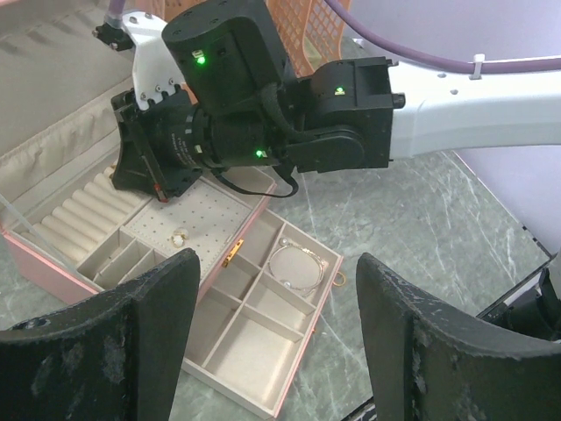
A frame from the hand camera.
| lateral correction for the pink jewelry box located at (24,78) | left |
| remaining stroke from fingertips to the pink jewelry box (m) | 0.196 |
